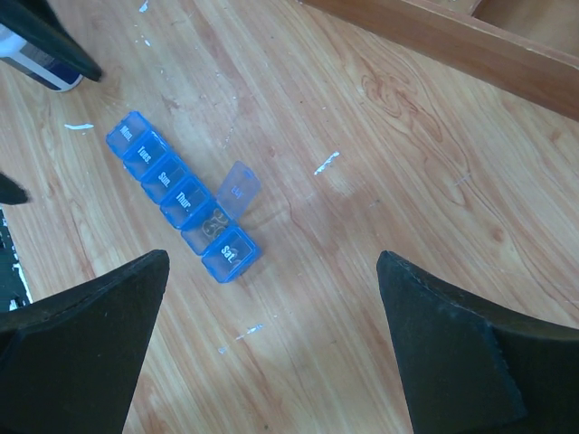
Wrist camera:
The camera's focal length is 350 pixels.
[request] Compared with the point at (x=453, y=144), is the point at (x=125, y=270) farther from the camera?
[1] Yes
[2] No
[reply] [2]
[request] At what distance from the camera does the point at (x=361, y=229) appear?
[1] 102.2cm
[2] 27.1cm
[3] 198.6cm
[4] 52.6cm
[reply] [2]
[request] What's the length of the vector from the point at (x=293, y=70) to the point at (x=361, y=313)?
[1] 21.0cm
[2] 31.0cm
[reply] [1]
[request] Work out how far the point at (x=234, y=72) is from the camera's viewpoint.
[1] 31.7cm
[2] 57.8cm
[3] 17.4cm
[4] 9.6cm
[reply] [1]
